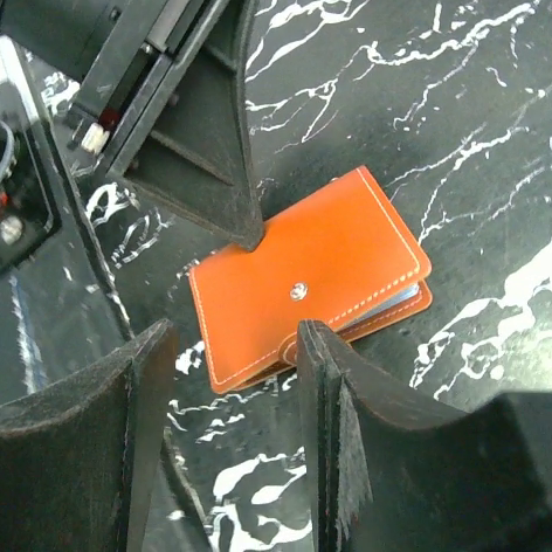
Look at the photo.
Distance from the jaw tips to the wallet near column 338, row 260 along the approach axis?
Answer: About 0.044 m
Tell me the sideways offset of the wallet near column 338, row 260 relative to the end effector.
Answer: Right 0.041 m
